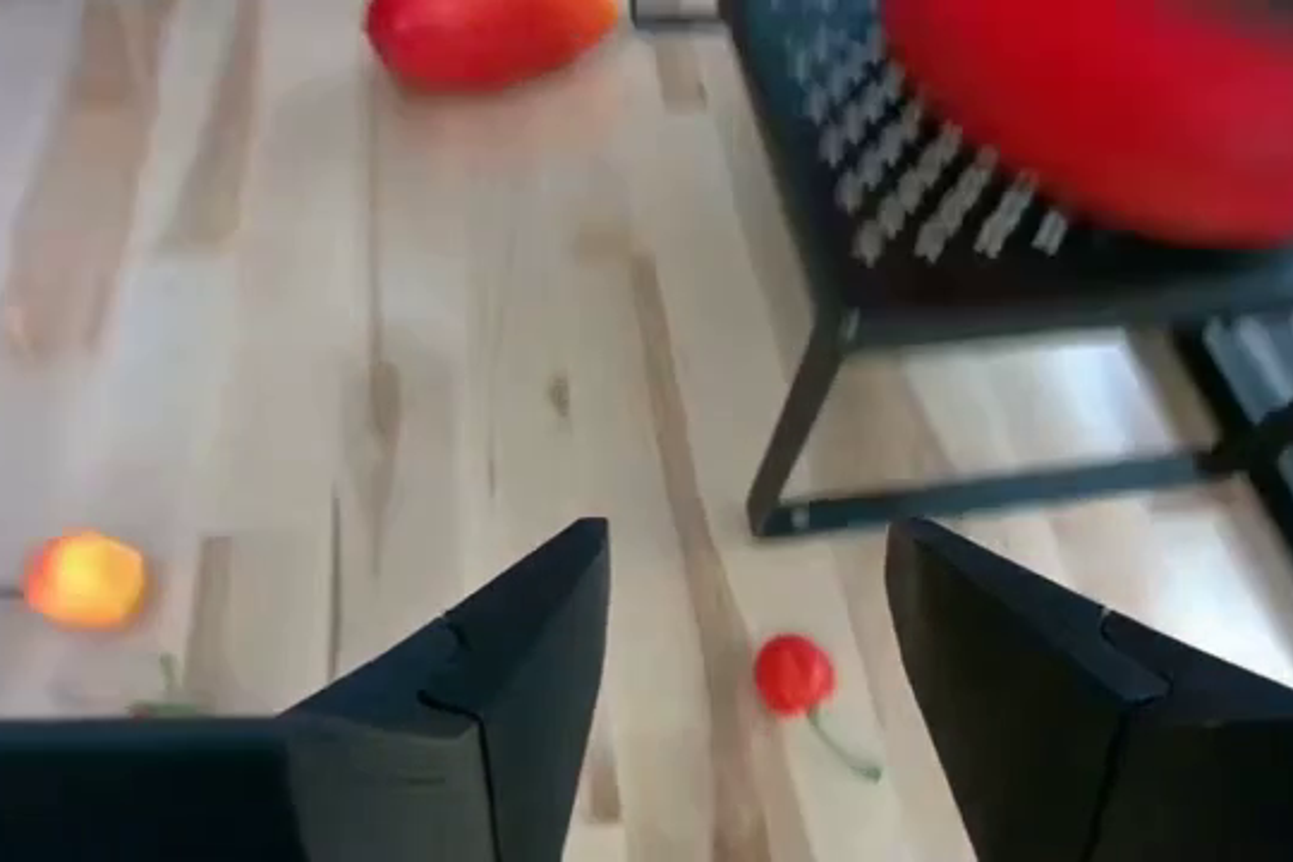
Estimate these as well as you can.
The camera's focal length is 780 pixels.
If the smooth red ball-shaped fruit at (793,666) were picked up and set down right beside the matte red pomegranate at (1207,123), would it have moved mostly away from the camera or toward the camera? toward the camera
Which way would a fan aimed from the smooth red ball-shaped fruit at (793,666) at the matte red pomegranate push the air, left or right as seen by the camera? right
Turning the photo upside down by flipping it top to bottom, on which side would the matte red pomegranate appear, left or right? right
